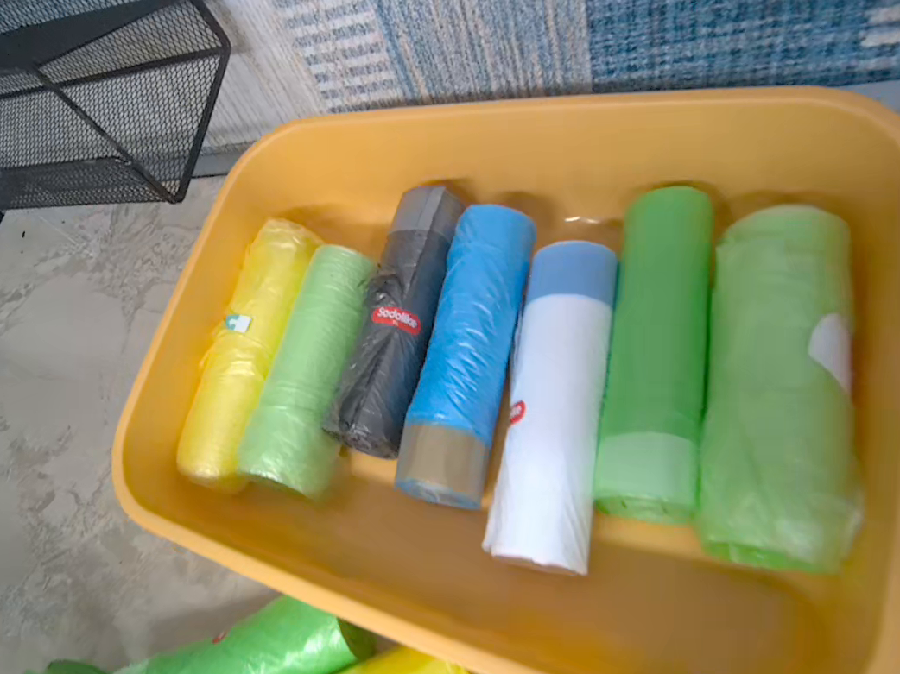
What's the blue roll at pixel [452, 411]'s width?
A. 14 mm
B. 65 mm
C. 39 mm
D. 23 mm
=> C. 39 mm
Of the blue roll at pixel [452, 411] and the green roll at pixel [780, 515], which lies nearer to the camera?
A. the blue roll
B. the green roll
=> B. the green roll
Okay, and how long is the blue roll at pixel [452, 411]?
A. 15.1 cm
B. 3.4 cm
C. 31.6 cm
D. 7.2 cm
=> A. 15.1 cm
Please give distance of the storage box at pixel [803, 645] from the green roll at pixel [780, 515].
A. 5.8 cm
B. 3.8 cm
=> A. 5.8 cm
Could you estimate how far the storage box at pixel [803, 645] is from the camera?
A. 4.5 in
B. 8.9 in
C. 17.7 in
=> B. 8.9 in
